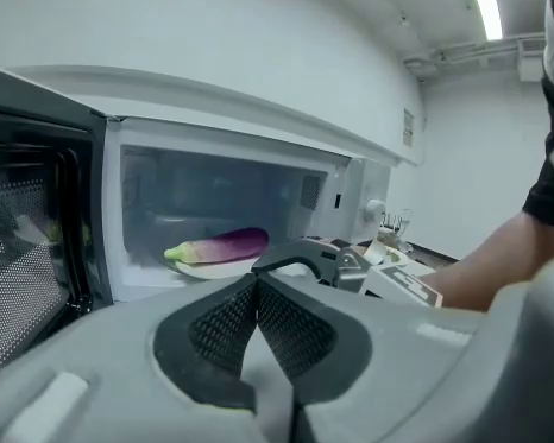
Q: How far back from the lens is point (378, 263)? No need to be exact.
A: 17 cm.
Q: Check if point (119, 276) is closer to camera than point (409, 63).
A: Yes.
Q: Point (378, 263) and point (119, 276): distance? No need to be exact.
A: 30 cm.
